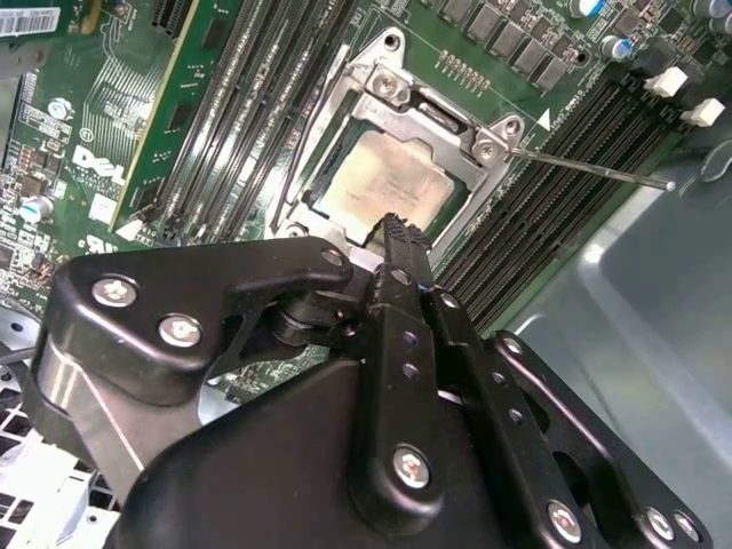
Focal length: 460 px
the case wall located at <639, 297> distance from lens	17.0 cm
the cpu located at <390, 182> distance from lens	17.7 cm
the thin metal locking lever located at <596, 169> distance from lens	17.8 cm
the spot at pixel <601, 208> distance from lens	19.3 cm
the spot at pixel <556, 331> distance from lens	19.7 cm
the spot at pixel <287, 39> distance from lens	15.5 cm
